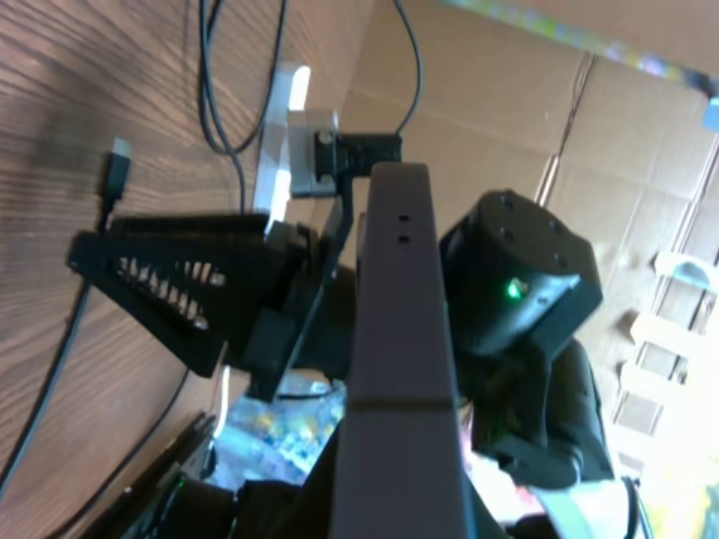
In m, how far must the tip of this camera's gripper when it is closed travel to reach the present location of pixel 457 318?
0.136

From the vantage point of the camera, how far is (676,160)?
0.941 metres

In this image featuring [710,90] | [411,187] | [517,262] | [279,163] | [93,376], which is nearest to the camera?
[411,187]

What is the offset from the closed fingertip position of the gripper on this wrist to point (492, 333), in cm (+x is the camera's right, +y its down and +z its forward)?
(5.5, -0.4, 12.7)

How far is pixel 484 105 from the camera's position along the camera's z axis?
95.8 centimetres

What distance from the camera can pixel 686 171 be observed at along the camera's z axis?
0.941 m

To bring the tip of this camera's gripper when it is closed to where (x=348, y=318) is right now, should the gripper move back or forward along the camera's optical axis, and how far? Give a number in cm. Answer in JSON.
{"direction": "forward", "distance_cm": 13.9}

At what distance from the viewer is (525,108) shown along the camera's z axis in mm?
952

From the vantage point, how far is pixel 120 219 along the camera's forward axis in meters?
0.247

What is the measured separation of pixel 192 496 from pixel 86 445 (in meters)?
0.150

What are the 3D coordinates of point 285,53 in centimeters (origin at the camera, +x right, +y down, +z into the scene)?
(-7.6, -22.5, 51.2)

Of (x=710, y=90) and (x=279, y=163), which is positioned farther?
(x=710, y=90)

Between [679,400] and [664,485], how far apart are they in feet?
0.667

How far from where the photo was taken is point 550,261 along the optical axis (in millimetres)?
205

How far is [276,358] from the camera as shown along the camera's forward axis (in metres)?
0.211

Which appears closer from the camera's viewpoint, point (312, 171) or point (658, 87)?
point (312, 171)

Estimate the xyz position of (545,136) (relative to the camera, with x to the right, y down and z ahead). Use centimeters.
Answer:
(37.7, -26.8, 95.5)

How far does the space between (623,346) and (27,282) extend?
1059 mm

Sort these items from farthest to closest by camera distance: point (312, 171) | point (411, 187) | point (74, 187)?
1. point (74, 187)
2. point (312, 171)
3. point (411, 187)

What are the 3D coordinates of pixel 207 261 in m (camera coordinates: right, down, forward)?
(-0.063, -0.003, 0.209)

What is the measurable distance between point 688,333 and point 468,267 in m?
1.022

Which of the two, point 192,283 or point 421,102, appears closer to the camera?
point 192,283

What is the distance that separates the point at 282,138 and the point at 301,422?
729 mm

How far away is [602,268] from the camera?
98.2cm

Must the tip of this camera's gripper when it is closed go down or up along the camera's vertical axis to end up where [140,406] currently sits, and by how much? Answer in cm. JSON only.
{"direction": "down", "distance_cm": 8.3}

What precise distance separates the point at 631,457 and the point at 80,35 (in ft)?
3.956

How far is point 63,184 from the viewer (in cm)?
24.7
